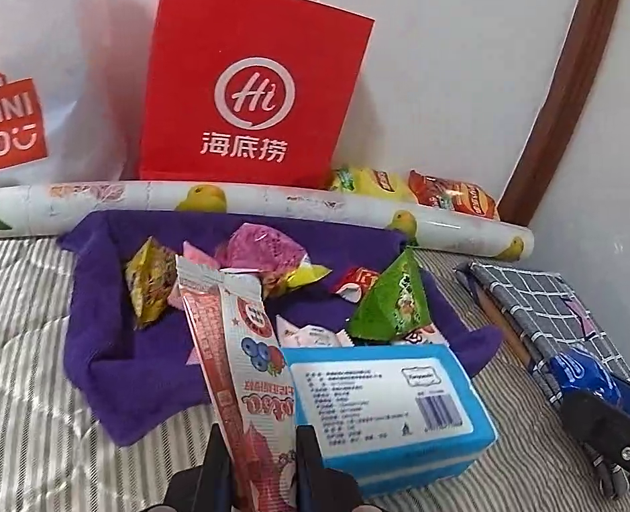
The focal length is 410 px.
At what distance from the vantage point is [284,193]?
448 mm

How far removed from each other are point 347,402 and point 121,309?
0.598ft

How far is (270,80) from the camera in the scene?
0.413m

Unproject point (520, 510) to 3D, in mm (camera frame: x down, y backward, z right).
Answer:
(189, -253, 173)

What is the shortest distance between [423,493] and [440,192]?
50.6 centimetres

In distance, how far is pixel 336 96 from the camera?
0.450 meters

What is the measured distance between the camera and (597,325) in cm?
51.4

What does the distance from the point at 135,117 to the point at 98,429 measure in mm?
385

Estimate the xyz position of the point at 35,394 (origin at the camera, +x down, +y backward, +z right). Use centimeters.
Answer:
(8.8, -22.1, -18.9)

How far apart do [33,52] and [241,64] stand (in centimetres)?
20.6

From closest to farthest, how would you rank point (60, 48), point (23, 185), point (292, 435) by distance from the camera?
point (292, 435) < point (60, 48) < point (23, 185)

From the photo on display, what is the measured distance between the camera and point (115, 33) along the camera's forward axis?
41.1 centimetres

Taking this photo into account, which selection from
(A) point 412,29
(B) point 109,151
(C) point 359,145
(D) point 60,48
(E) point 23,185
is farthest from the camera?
(C) point 359,145

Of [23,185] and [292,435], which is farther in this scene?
[23,185]

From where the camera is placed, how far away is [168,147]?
1.389 ft

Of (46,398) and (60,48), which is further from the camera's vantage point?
(60,48)

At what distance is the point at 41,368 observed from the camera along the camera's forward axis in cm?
23.9

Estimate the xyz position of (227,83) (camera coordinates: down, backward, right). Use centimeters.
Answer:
(-18.4, -40.1, -8.5)

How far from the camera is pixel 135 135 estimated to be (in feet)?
1.514

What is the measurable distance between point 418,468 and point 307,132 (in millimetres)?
369

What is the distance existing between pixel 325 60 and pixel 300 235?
0.200 m

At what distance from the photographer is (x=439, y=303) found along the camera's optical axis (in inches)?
15.86

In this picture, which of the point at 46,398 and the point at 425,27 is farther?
the point at 425,27
